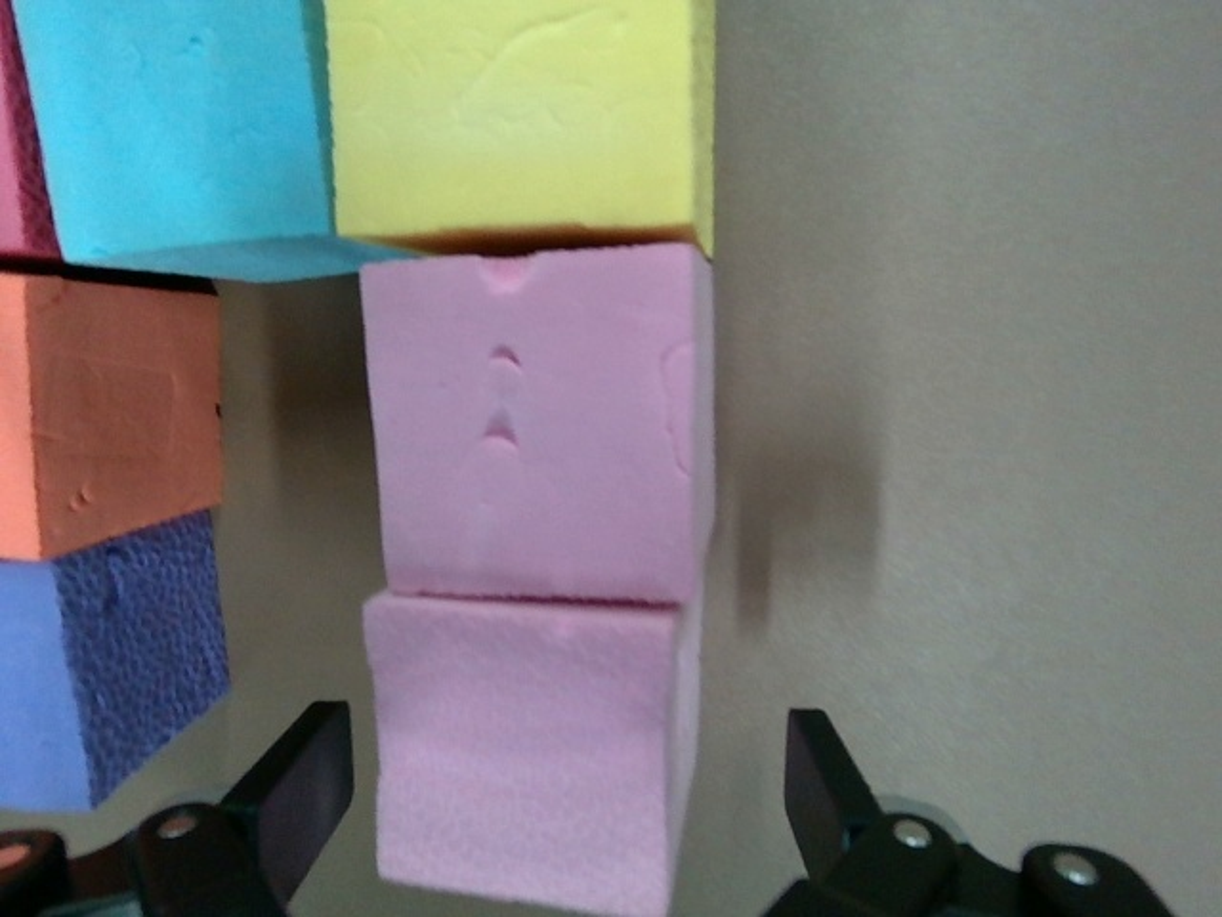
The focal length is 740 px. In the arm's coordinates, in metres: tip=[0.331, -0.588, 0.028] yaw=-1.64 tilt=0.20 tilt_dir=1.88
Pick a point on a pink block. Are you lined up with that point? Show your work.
Pink block: pixel (529, 740)
Spot straight below the gripper: (570, 746)
Error right in the picture ≈ 0.001 m
Error up in the picture ≈ 0.018 m
Picture right, in the arm's axes = (cos(yaw), sin(yaw)) = (cos(-1.64), sin(-1.64)) = (-0.069, -0.998)
Picture up, in the arm's axes = (-sin(yaw), cos(yaw)) = (0.998, -0.069)
Move = error right · picture right + error up · picture up = 0.001 · (-0.069, -0.998) + 0.018 · (0.998, -0.069) = (0.018, -0.002) m
Target = tip + move = (0.331, -0.588) + (0.018, -0.002) = (0.349, -0.590) m
Length of the move = √(0.018² + (-0.002)²) = 0.018 m
Lined up (within 0.02 m)? 0.018 < 0.02, so yes
